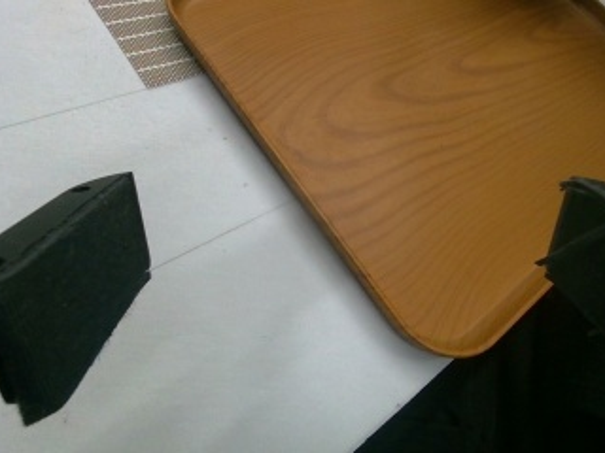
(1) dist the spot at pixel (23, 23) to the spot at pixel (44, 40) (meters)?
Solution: Approx. 0.015 m.
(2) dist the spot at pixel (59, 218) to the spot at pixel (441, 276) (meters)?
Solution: Approx. 0.177 m.
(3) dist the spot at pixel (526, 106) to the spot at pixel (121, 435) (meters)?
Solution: Approx. 0.309 m.
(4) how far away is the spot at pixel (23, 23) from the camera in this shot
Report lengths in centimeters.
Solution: Approx. 21.7 cm.
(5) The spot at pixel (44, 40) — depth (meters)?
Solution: Approx. 0.215 m.
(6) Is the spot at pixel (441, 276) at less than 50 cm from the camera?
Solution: Yes.
